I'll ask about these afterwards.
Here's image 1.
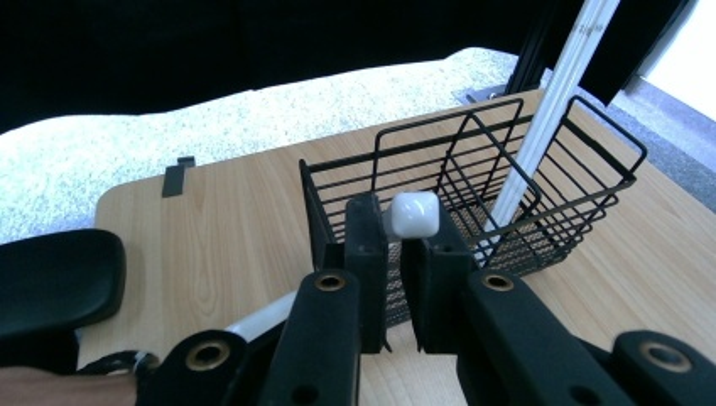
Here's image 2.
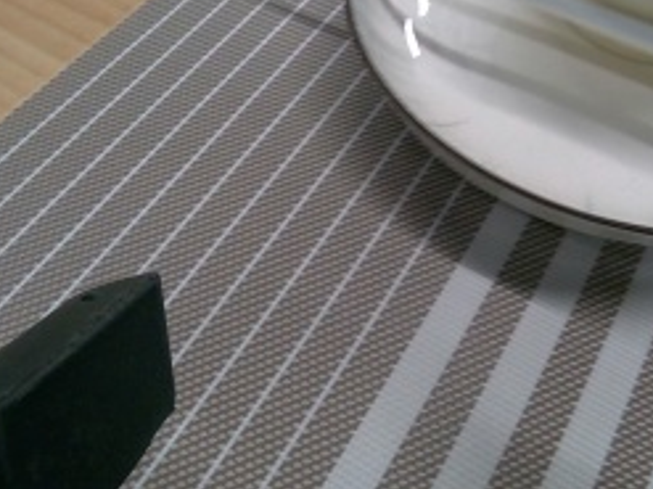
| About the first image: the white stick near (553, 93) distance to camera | 26 cm |
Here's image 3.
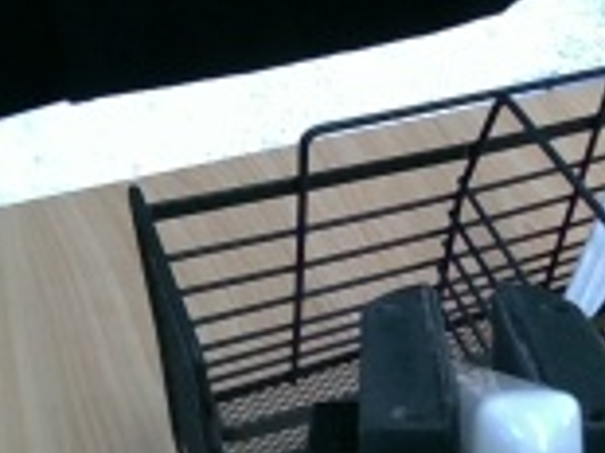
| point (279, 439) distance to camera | 34 cm |
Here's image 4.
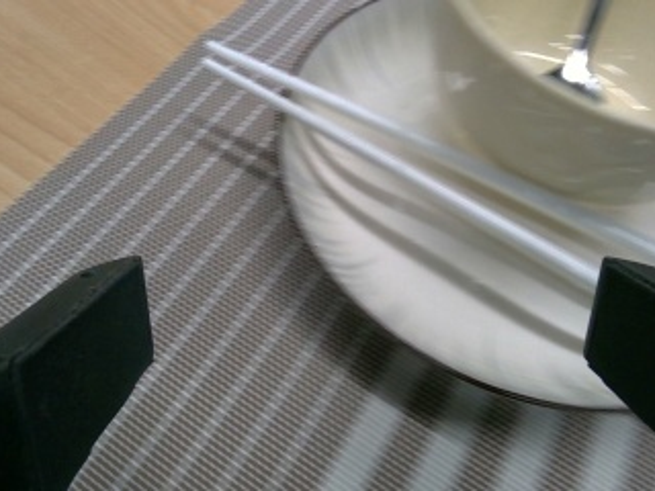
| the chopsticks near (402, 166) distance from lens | 18 cm |
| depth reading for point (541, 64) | 19 cm |
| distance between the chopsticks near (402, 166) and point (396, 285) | 5 cm |
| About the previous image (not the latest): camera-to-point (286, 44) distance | 141 cm |
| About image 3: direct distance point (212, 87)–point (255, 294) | 127 cm |
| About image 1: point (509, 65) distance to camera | 176 cm |
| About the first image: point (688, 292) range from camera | 32 cm |
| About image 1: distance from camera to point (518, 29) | 146 cm |
